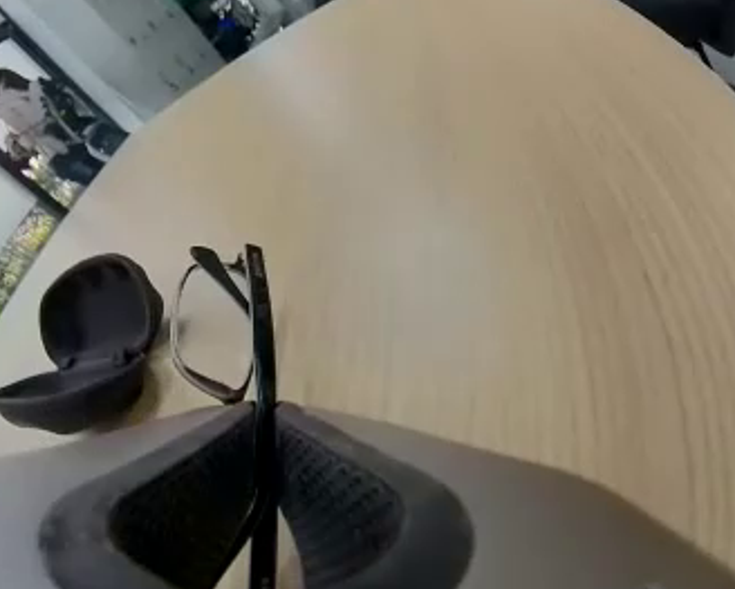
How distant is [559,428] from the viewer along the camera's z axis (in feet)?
0.346

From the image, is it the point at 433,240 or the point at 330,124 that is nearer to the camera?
the point at 433,240

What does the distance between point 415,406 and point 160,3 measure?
3.136 metres

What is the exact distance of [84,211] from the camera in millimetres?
533

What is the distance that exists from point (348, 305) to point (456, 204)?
0.072 m

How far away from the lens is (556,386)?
0.112m

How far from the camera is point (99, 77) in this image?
1.639 metres

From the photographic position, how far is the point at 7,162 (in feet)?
4.185

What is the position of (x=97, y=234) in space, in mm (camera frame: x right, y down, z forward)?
(-401, -82, 399)

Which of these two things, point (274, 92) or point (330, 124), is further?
point (274, 92)

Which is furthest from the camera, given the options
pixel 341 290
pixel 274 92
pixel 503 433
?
pixel 274 92

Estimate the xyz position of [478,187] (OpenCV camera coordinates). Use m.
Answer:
(0.056, -0.051, 0.167)

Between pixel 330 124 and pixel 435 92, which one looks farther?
pixel 330 124

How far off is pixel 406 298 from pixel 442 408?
0.049m

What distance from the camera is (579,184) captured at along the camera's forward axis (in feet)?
0.470

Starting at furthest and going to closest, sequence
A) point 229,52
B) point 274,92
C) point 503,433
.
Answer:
point 229,52 > point 274,92 > point 503,433

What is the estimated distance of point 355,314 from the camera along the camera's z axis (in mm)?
159

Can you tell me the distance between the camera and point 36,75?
1380mm

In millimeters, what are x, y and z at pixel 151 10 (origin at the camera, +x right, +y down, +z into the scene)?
(-1475, -2105, 1620)

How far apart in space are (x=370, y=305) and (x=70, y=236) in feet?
2.140

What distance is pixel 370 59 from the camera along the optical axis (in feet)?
0.972

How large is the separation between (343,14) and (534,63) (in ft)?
1.267

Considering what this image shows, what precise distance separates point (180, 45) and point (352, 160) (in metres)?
2.818
